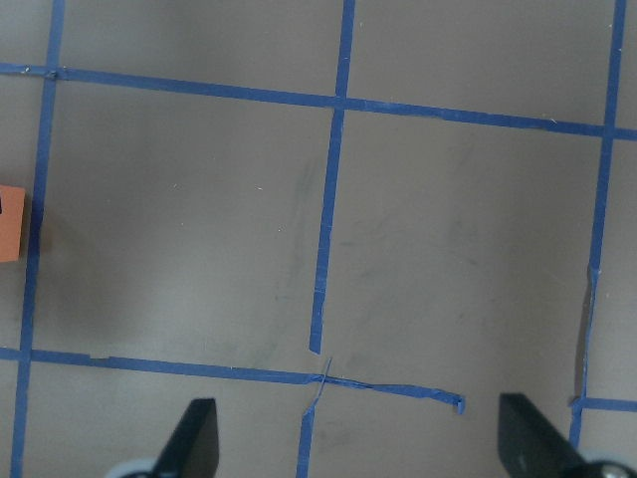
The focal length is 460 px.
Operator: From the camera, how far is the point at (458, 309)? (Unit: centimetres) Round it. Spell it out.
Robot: forty centimetres
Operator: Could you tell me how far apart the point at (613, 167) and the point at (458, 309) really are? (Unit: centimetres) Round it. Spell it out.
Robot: eighteen centimetres
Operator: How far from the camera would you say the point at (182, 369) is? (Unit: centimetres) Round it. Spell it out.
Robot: forty centimetres
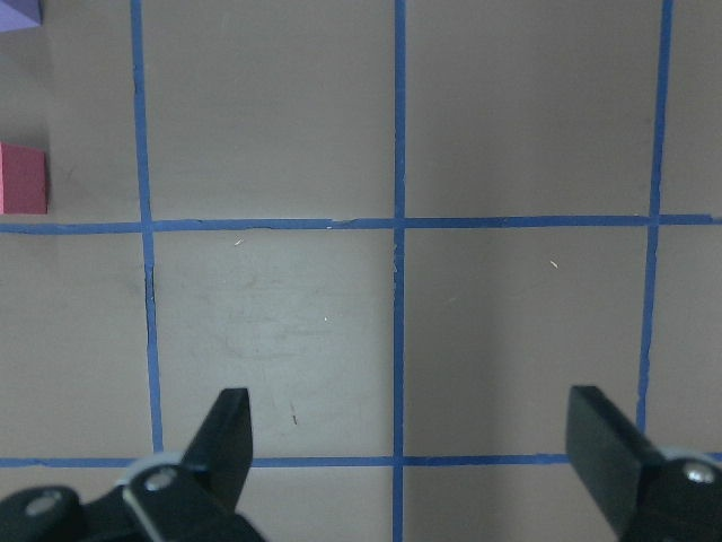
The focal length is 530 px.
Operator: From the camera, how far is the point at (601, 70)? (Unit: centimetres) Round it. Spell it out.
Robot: forty-eight centimetres
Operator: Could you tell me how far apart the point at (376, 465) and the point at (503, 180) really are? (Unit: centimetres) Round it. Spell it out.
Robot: thirty-one centimetres
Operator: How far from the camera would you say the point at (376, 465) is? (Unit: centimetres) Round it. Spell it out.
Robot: fifty-three centimetres
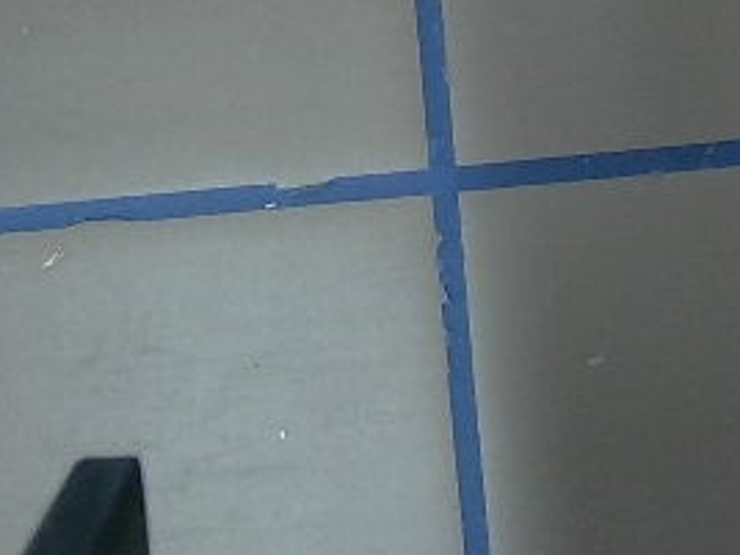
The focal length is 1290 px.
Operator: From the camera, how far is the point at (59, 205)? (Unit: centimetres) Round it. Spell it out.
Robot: fifty centimetres
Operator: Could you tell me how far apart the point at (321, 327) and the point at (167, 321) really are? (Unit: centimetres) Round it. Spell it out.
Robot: six centimetres
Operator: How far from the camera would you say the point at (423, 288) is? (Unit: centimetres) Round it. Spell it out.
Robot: forty-nine centimetres
